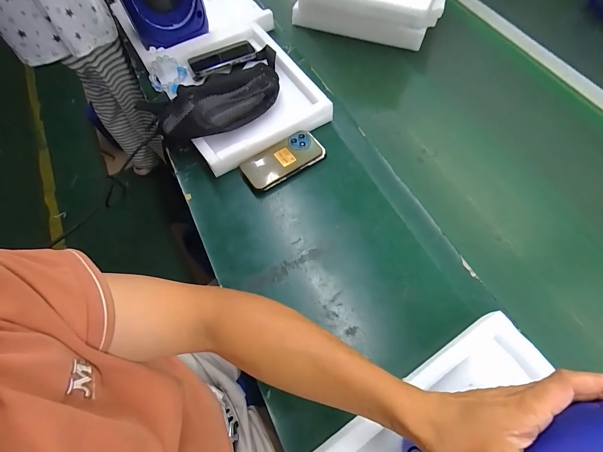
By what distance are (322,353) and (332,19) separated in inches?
30.61

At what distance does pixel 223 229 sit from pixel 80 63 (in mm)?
750

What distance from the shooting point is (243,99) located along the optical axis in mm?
608

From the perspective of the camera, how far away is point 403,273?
1.630 ft

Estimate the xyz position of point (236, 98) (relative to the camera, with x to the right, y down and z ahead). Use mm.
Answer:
(-135, -264, 603)

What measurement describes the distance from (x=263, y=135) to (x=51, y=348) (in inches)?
18.27

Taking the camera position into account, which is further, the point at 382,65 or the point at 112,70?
the point at 112,70

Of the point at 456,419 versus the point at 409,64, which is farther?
the point at 409,64

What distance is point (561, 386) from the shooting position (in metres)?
0.215

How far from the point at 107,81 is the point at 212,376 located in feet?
3.007

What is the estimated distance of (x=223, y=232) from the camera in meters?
0.534

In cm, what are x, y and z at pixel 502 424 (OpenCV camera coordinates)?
(14.4, 14.3, 20.8)

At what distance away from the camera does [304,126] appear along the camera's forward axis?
1.952 ft

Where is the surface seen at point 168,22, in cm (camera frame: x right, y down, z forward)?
(-31.6, -48.5, 69.2)

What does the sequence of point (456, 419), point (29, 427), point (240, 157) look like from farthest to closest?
point (240, 157), point (456, 419), point (29, 427)

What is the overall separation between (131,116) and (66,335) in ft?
3.404

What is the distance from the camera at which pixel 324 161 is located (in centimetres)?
59.1

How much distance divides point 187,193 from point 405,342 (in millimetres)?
471

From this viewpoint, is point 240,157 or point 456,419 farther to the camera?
point 240,157

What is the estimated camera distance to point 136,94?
942mm

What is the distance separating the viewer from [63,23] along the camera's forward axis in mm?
753

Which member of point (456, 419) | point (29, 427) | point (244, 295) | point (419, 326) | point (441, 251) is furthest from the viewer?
point (441, 251)

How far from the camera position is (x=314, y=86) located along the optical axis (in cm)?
60.3
